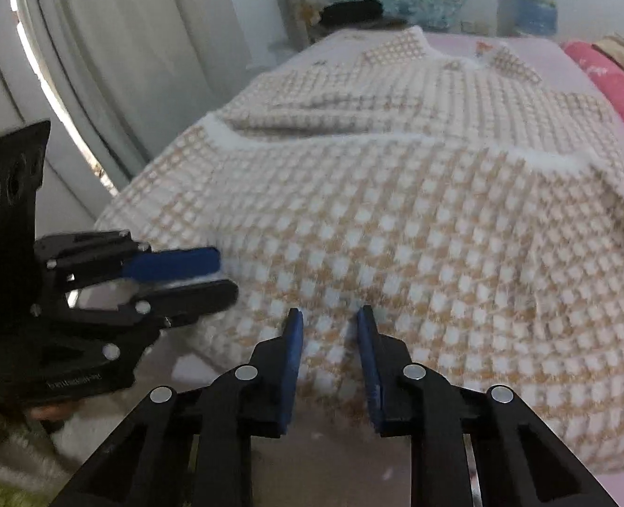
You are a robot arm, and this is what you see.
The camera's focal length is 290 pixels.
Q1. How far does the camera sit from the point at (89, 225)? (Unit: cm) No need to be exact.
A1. Somewhere near 100 cm.

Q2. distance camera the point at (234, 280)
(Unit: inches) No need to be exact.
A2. It's about 6 in away.

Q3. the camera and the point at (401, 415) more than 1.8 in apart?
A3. yep

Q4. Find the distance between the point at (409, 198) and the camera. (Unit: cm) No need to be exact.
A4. Depth: 14 cm.

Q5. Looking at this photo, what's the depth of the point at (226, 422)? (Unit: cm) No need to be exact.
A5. That's 6 cm.

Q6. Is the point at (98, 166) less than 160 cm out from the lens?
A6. yep

